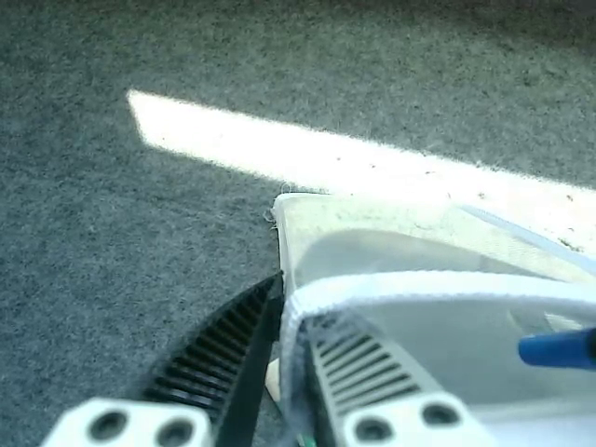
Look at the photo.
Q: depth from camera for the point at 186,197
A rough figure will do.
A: Roughly 30 cm.
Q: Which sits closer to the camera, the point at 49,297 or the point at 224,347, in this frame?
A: The point at 224,347.
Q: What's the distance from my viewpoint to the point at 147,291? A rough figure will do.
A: Roughly 28 cm.
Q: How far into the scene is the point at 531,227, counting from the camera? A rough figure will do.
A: Roughly 30 cm.
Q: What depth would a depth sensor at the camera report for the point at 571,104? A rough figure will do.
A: Roughly 32 cm.
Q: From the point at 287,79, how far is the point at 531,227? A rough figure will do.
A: Roughly 21 cm.
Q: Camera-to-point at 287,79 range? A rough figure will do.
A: Roughly 32 cm.
